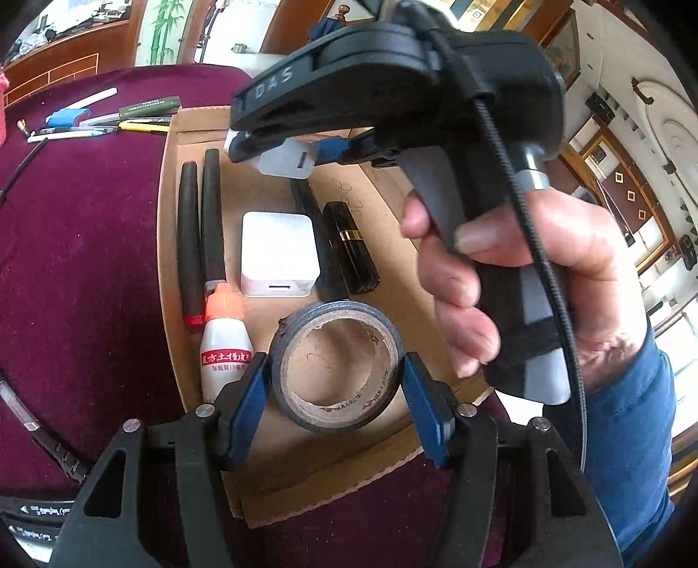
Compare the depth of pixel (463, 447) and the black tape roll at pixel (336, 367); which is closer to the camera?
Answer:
Pixel (463, 447)
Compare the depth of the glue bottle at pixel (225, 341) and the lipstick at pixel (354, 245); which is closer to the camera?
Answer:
The glue bottle
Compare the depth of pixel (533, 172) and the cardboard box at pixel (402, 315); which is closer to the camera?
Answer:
Pixel (533, 172)
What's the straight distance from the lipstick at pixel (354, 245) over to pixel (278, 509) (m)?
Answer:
0.162 m
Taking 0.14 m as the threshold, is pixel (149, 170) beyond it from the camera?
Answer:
Yes
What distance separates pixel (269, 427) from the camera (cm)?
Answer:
12.4 cm
